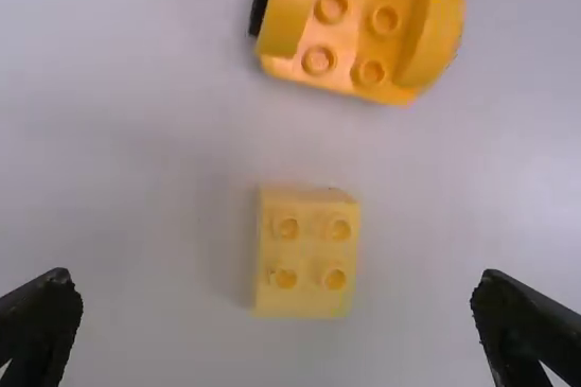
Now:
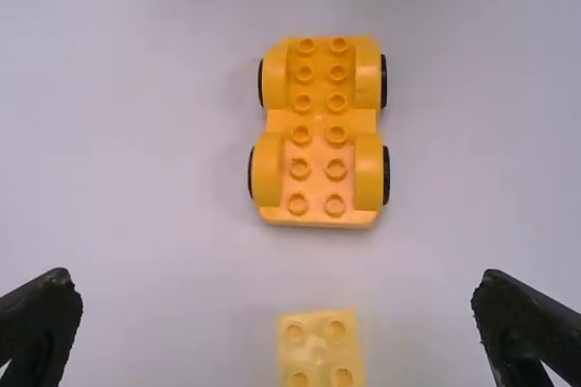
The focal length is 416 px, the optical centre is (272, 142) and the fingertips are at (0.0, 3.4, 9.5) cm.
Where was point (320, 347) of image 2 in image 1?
[316, 245]
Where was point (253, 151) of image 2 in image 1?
out of view
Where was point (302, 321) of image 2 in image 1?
[300, 214]
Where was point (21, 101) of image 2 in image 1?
out of view
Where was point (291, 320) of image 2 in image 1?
[286, 212]
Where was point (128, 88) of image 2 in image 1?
out of view
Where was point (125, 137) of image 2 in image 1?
out of view
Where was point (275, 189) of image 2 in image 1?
[297, 35]
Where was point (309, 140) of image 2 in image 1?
out of view
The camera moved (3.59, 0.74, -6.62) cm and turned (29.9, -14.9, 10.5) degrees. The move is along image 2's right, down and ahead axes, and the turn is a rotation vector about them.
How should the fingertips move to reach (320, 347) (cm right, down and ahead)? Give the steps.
Same point in image 1: (316, 245)
Lens distortion: small
Without the rotation = (316, 245) rotated by (-29.9, 14.9, -10.5) degrees = (525, 537)
Parallax in x = 525 − 320 = 205 px
Pixels from centre = 525 − 272 = 253 px
Depth = (focal length × move right − pixels from centre × move ahead) / parallax = (416 × 3.59 − 253 × (-6.62)) / 205 = (1493.44 − (-1674.86)) / 205 = 3168.3 / 205 = 15.5 cm
Right of the camera = (x − centre x) × depth / focal length = (320 − 272) × 15.5 / 416 = 1.8 cm
Down from the camera = (y − centre y) × depth / focal length = (347 − 142) × 15.5 / 416 = 7.6 cm
Offset = (right, down, depth) − fingertips = (1.8, 7.6, 15.5) − (0.0, 3.4, 9.5) = (1.8, 4.2, 6.0) cm
Between the fingers? no
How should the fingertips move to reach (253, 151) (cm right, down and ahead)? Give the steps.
Same point in image 1: out of view, so can't triangulate
Depth by eye ≈ 18.4 cm
Right of the camera = (x − centre x) × depth / focal length = (253 − 272) × 18.4 / 416 = -0.8 cm
Down from the camera = (y − centre y) × depth / focal length = (151 − 142) × 18.4 / 416 = 0.4 cm
Offset = (right, down, depth) − fingertips = (-0.8, 0.4, 18.4) − (0.0, 3.4, 9.5) = (-0.8, -3.0, 8.9) cm
Between the fingers? no
